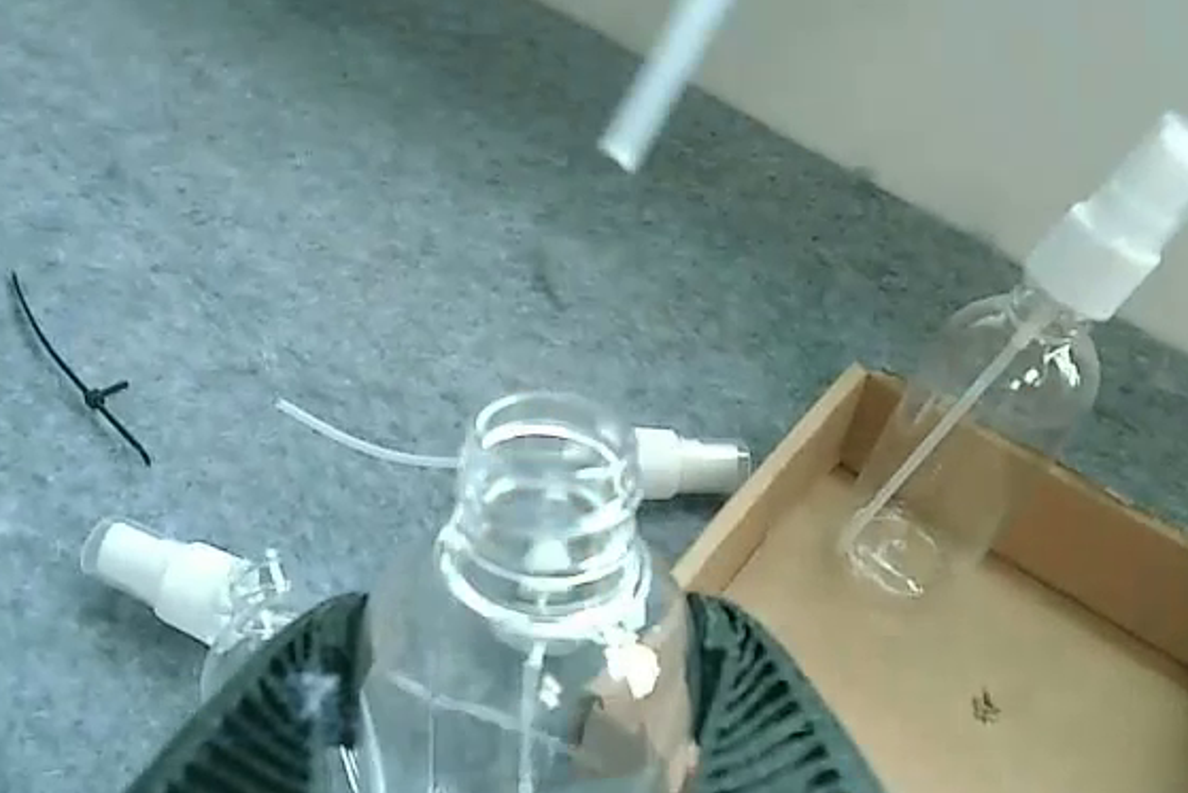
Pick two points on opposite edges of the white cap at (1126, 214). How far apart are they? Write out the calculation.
Real span ≈ 1.8 cm
Opposite edges: (1099, 190), (1163, 247)
Span in the image = √((1163 − 1099)² + (247 − 190)²) = 86 px
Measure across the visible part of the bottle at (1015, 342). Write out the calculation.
Real span ≈ 3.8 cm
Opposite edges: (966, 306), (1093, 399)
Span in the image = √((1093 − 966)² + (399 − 306)²) = 157 px
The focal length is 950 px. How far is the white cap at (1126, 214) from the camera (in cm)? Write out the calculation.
Distance = focal length × real span ÷ span in the image = 950 × 1.8 ÷ 86 = 19.9 cm
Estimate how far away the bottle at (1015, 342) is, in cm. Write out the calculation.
Distance = focal length × real span ÷ span in the image = 950 × 3.8 ÷ 157 = 23.0 cm
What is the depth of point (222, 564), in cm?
24.9
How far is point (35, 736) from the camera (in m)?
0.23
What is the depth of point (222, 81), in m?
0.45
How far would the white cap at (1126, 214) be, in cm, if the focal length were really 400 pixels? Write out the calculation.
Distance = focal length × real span ÷ span in the image = 400 × 1.8 ÷ 86 = 8.4 cm
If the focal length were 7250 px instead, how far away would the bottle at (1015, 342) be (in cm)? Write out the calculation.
Distance = focal length × real span ÷ span in the image = 7250 × 3.8 ÷ 157 = 175.5 cm
